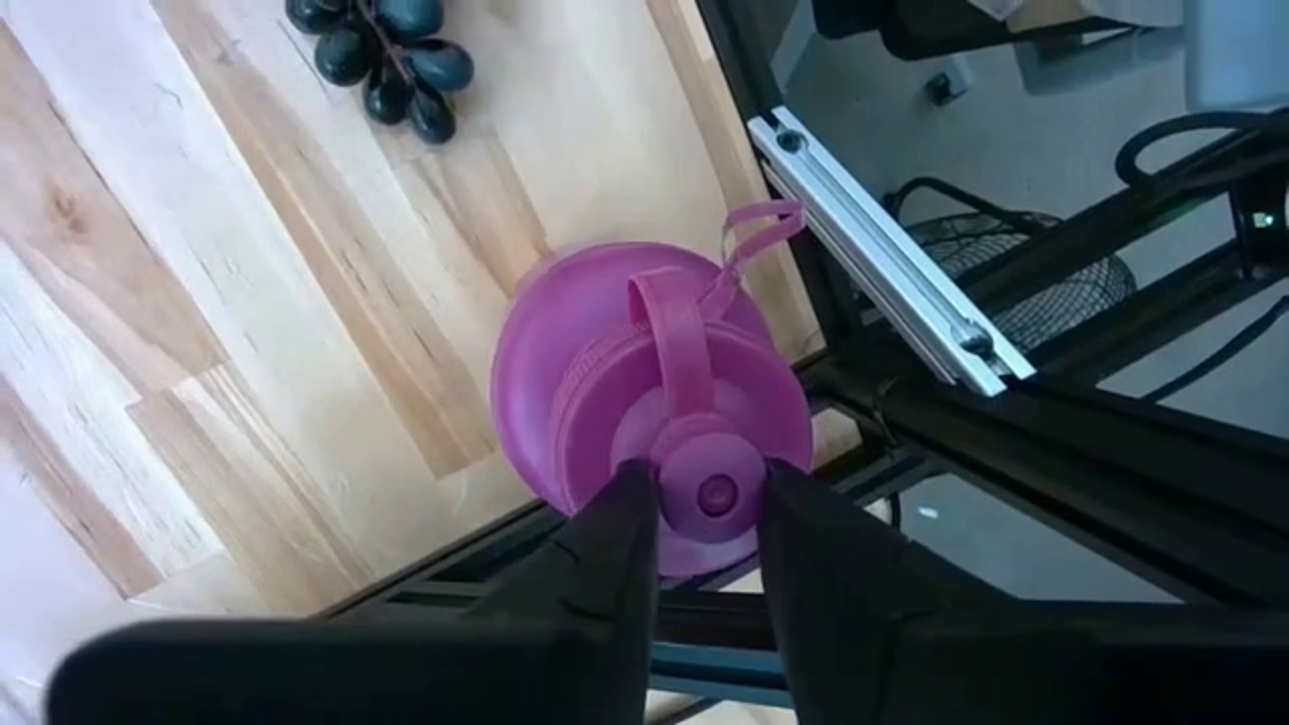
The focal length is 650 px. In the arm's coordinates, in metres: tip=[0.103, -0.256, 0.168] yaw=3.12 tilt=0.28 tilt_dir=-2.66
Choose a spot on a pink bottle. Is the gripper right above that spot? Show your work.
Pink bottle: at (649, 403)
Going straight down, the gripper lands at: (710, 482)
Error right in the picture ≈ -0.008 m
Error up in the picture ≈ 0.012 m
Picture right, in the arm's axes = (cos(yaw), sin(yaw)) = (cos(3.12), sin(3.12)) = (-1.000, 0.022)
Picture up, in the arm's axes = (-sin(yaw), cos(yaw)) = (-0.022, -1.000)
Move = error right × picture right + error up × picture up = -0.008 × (-1.000, 0.022) + 0.012 × (-0.022, -1.000) = (0.008, -0.012) m
Goal = tip + move = (0.103, -0.256) + (0.008, -0.012) = (0.111, -0.268) m
Distance to move = √(0.008² + (-0.012)²) = 0.014 m
Lined up (within 0.02 m)? 0.014 < 0.02, so yes
